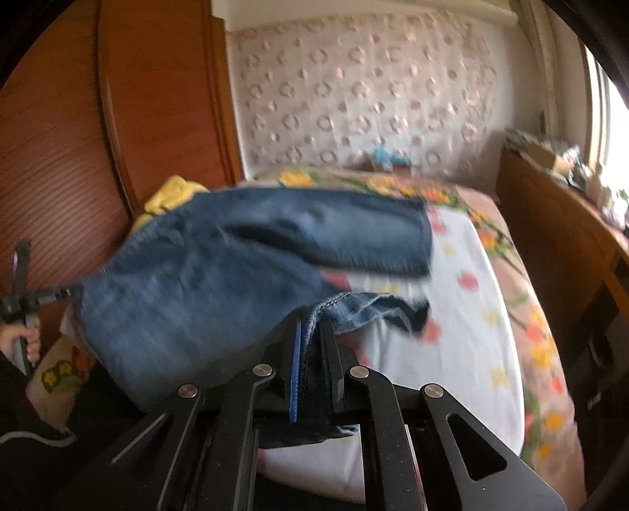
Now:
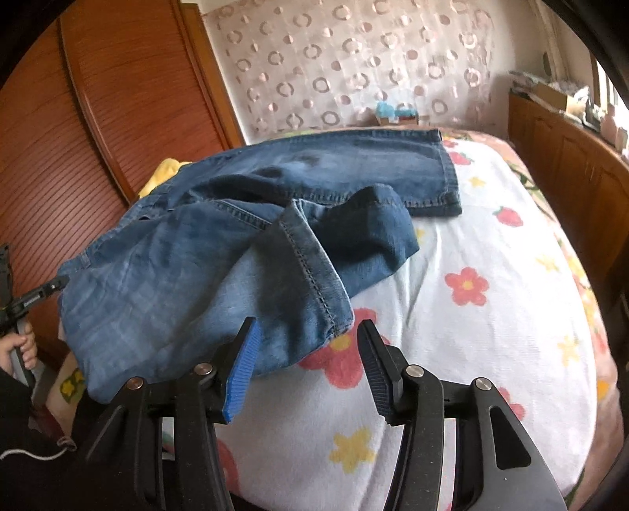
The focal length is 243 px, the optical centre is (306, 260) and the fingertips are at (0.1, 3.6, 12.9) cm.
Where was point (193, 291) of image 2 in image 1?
[224, 315]
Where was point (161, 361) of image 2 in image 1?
[199, 368]
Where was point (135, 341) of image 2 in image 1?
[168, 350]
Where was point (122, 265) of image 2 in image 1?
[150, 280]
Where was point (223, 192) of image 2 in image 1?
[245, 232]
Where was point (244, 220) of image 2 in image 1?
[268, 262]
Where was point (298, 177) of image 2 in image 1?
[310, 233]
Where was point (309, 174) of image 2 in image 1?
[317, 230]
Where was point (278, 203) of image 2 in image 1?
[290, 250]
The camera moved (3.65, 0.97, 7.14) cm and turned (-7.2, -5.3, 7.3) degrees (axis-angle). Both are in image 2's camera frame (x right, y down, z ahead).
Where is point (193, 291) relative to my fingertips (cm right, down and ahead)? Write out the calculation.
Same point in image 1: (224, 315)
Lens distortion: too large to triangulate
Estimated depth ~ 19.2 cm
Right of the camera ~ -9.8 cm
Down from the camera ~ 2.7 cm
Offset = (right, down, depth) - fingertips = (-9.8, 2.7, 19.2) - (0.1, 3.6, 12.9) = (-9.9, -0.9, 6.3) cm
Would closing now pinch that exact spot? no
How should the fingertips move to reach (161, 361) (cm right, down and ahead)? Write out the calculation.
Same point in image 1: (199, 368)
Lens distortion: too large to triangulate
Estimated depth ~ 14.7 cm
Right of the camera ~ -10.9 cm
Down from the camera ~ 7.6 cm
Offset = (right, down, depth) - fingertips = (-10.9, 7.6, 14.7) - (0.1, 3.6, 12.9) = (-11.0, 4.0, 1.8) cm
Would closing now pinch that exact spot? no
